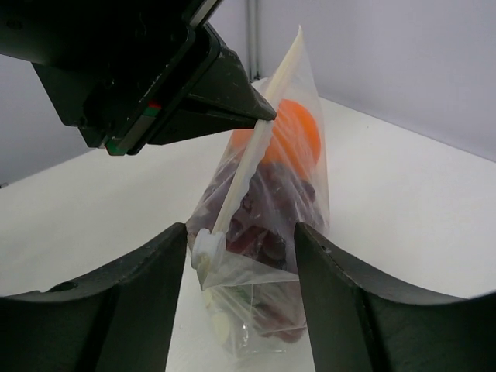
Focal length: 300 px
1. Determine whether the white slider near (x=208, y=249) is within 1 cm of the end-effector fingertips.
Nope.
